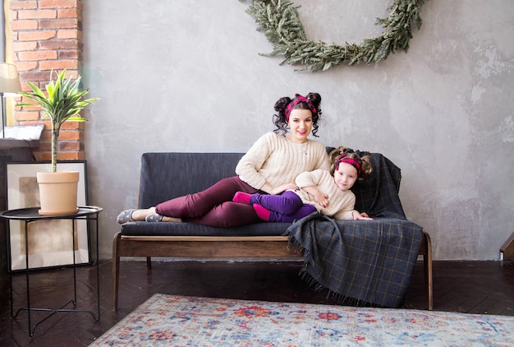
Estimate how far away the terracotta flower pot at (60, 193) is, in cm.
234.4
